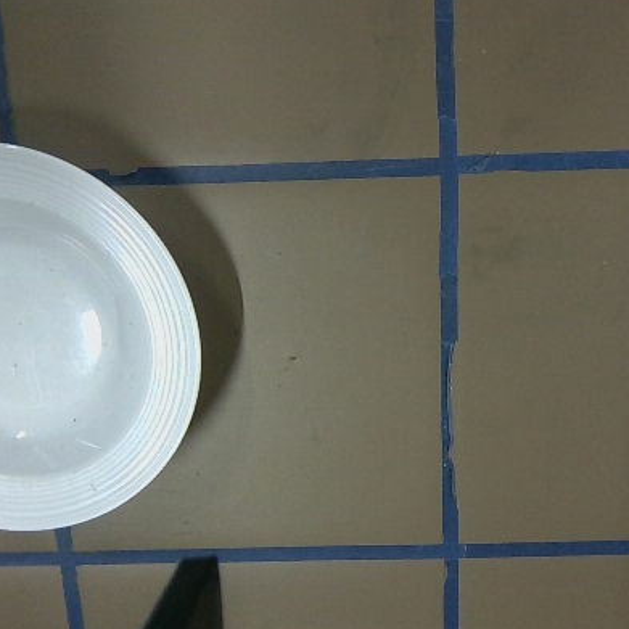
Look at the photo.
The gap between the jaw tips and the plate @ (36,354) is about 36 centimeters.
